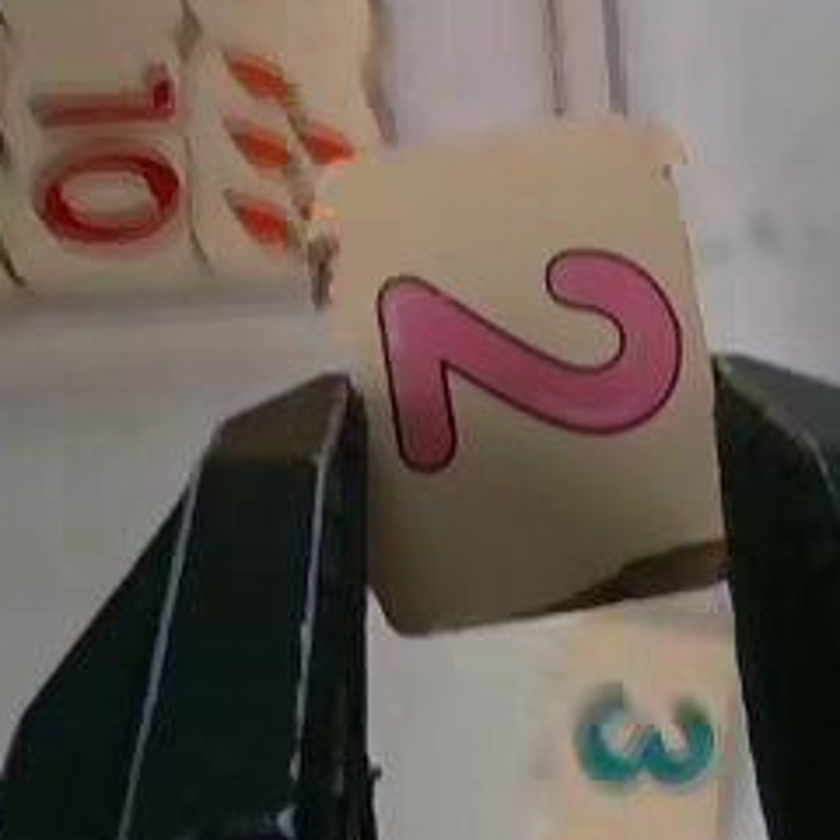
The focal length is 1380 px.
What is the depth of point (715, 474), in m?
0.096
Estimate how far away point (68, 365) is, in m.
0.201
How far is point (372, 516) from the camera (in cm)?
9.7
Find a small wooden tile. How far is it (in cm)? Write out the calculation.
Pixel: (645, 691)
Opposite edges: (544, 734), (729, 745)
Size in pixels = sqrt((729 - 544)**2 + (745 - 734)**2) = 185 px
Physical size ~ 2.9 cm
Distance from the camera = focal length * physical size / size in pixels = 1380 * 2.9 / 185 = 21.6 cm
